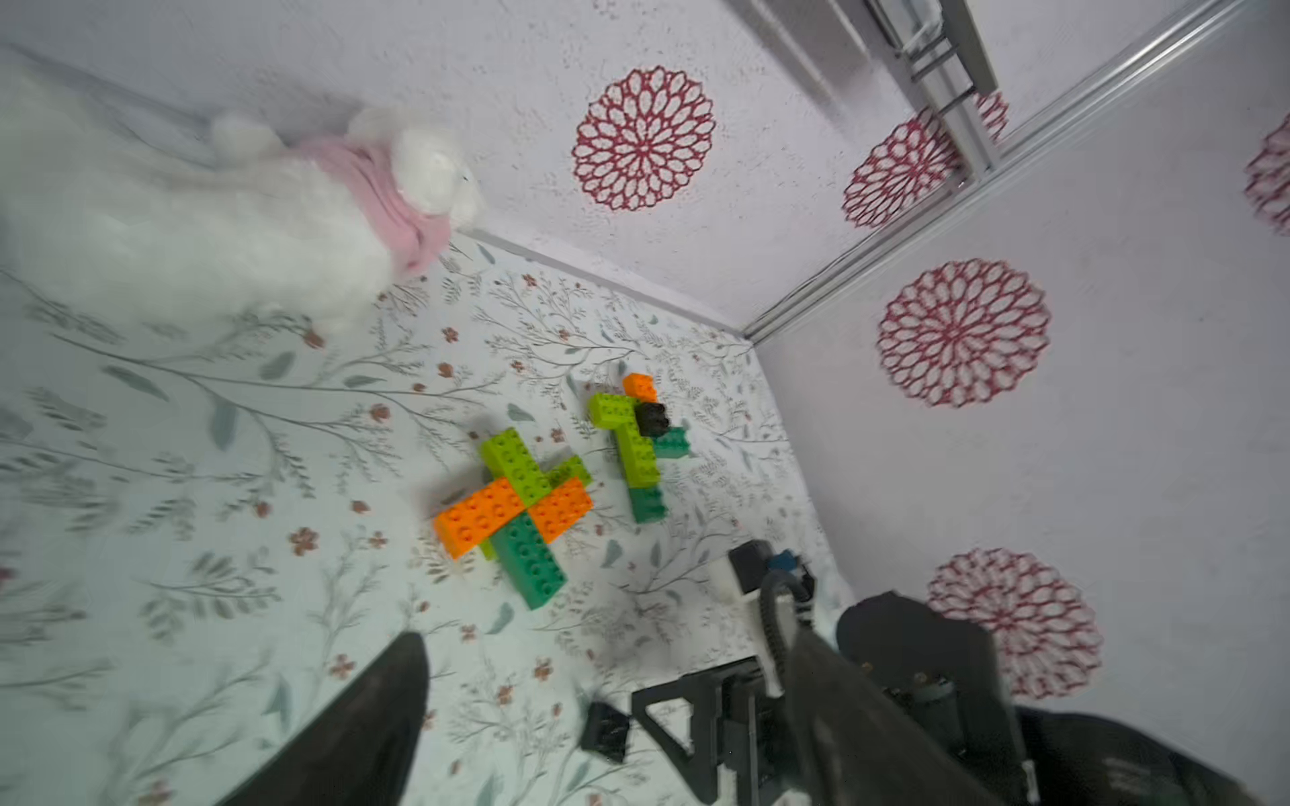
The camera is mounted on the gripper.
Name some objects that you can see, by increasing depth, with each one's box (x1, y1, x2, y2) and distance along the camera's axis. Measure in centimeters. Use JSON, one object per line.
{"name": "white plush toy", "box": [0, 65, 482, 334], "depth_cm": 20.3}
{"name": "orange toy block", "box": [433, 478, 525, 560], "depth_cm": 34.0}
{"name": "green toy block", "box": [490, 512, 566, 610], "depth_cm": 35.0}
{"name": "black cube", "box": [580, 701, 631, 764], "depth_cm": 35.4}
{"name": "green toy block", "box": [480, 428, 552, 508], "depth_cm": 38.1}
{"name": "orange toy block", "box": [528, 478, 593, 544], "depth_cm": 39.1}
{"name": "green toy block", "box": [615, 419, 661, 488], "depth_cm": 48.5}
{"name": "green toy block", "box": [628, 486, 667, 524], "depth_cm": 48.6}
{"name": "green toy block", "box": [588, 393, 637, 429], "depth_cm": 48.6}
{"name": "black cube", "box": [635, 402, 671, 439], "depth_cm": 50.2}
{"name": "green toy block", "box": [652, 427, 690, 459], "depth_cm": 52.7}
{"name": "orange toy block", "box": [623, 373, 658, 403], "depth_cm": 53.9}

